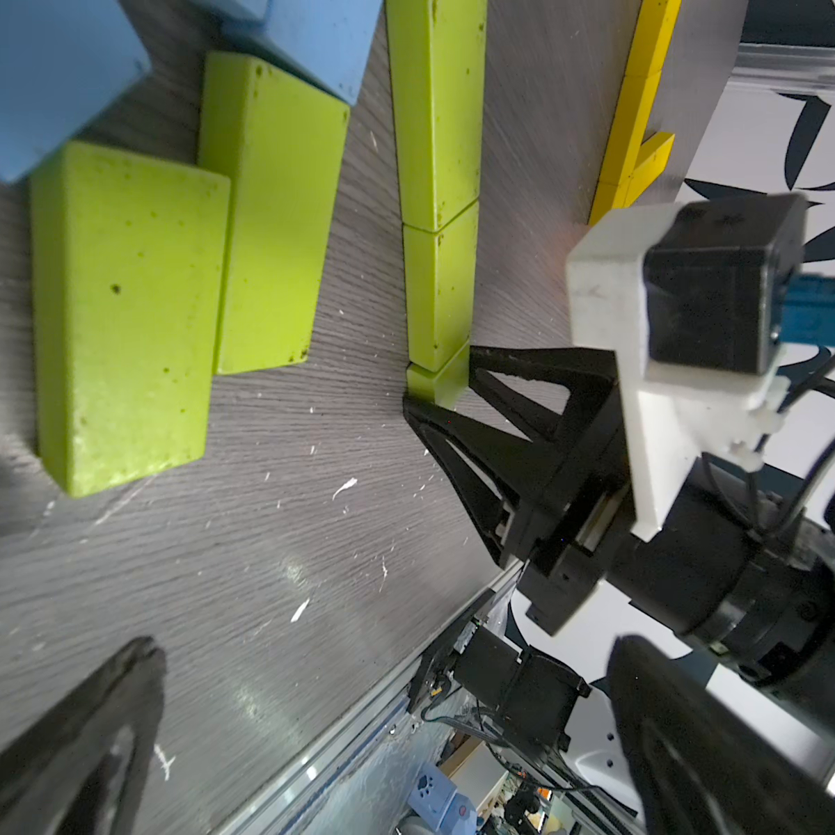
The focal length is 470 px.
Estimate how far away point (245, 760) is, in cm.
22.8
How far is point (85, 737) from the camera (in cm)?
7.5
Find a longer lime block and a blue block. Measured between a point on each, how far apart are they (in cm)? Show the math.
Longer lime block: at (126, 213), depth ~ 8.0 cm
Blue block: at (6, 71), depth ~ 6.2 cm
Difference across the image ~ 1.2 cm
Depth difference = 8.0 - 6.2 = 1.8 cm
Distance = sqrt(difference across the image**2 + depth difference**2) = sqrt(1.2**2 + 1.8**2) = 2.2 cm
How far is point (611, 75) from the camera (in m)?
0.272
